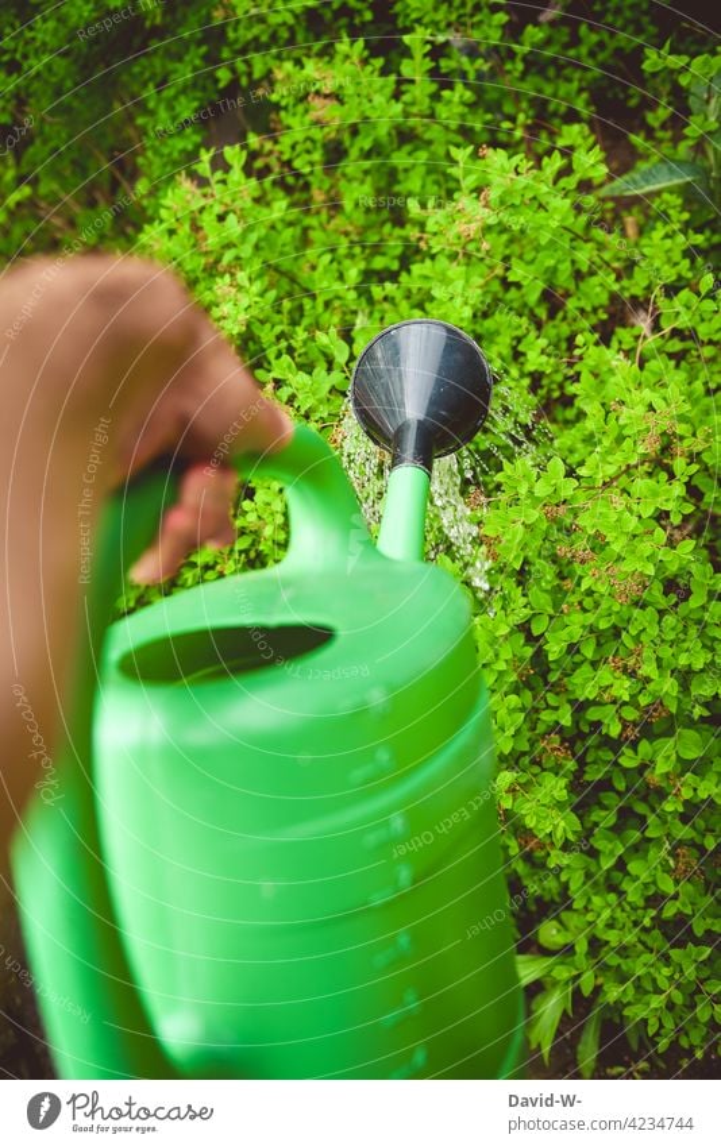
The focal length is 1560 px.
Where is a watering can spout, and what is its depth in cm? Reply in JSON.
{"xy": [419, 416], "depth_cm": 96.1}
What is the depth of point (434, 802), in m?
0.921
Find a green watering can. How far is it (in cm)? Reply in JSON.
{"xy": [284, 790], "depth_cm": 87.1}
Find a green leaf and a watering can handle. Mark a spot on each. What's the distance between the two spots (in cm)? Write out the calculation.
Green leaf: at (658, 178), depth ~ 134.9 cm
Watering can handle: at (305, 506), depth ~ 90.5 cm
Difference in the image plane ~ 41.8 cm
Depth difference = 134.9 - 90.5 = 44.4 cm
Total distance = sqrt(difference in the image plane**2 + depth difference**2) = sqrt(41.8**2 + 44.4**2) = 61.0 cm
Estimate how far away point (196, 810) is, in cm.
84.3
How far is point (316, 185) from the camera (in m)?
1.384
